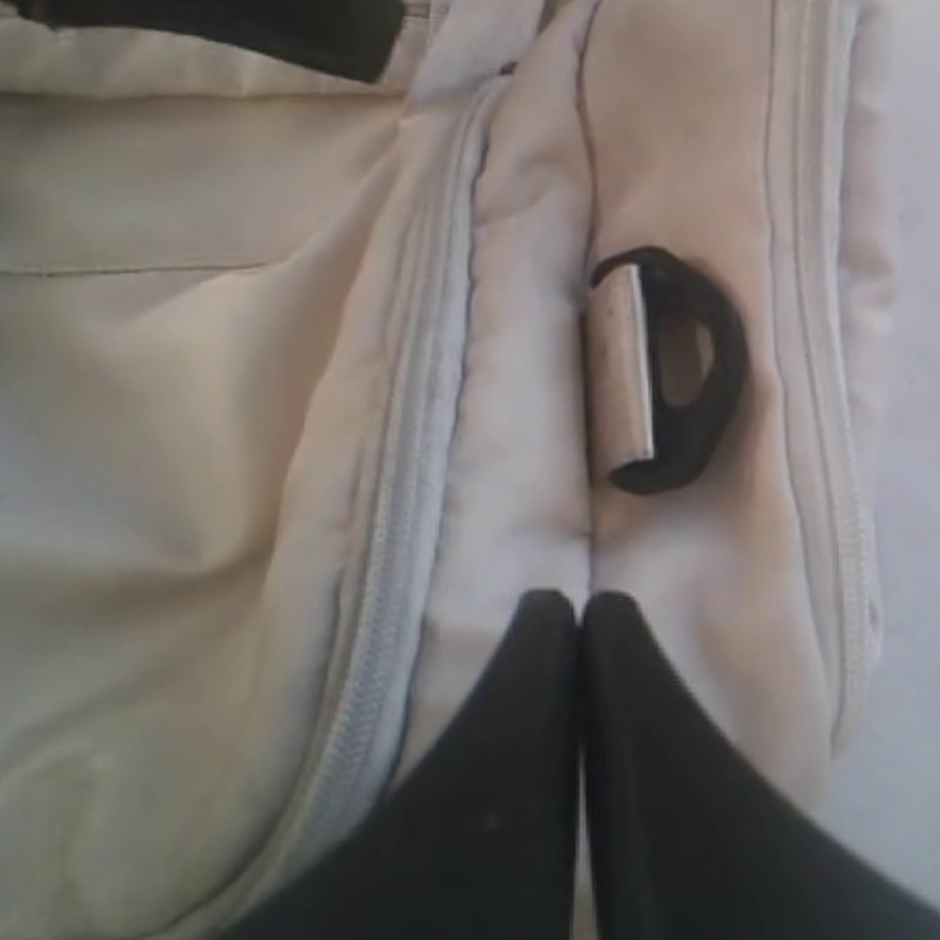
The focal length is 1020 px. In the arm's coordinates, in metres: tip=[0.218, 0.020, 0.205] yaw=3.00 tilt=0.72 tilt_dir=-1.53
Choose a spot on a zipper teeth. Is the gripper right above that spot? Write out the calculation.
Zipper teeth: at (852, 572)
Where the gripper would land: (662, 742)
Error right in the image: about 0.040 m
Error up in the image: about 0.024 m
Image right, in the arm's axes = (cos(yaw), sin(yaw)) = (cos(3.00), sin(3.00)) = (-0.990, 0.141)
Image up, in the arm's axes = (-sin(yaw), cos(yaw)) = (-0.141, -0.990)
Move = error right * image right + error up * image up = 0.040 * (-0.990, 0.141) + 0.024 * (-0.141, -0.990) = (-0.043, -0.018) m
Goal = tip + move = (0.218, 0.020) + (-0.043, -0.018) = (0.175, 0.002) m
Length of the move = sqrt((-0.043)^2 + (-0.018)^2) = 0.047 m
Lined up (within 0.02 m)? 0.047 >= 0.02, so no
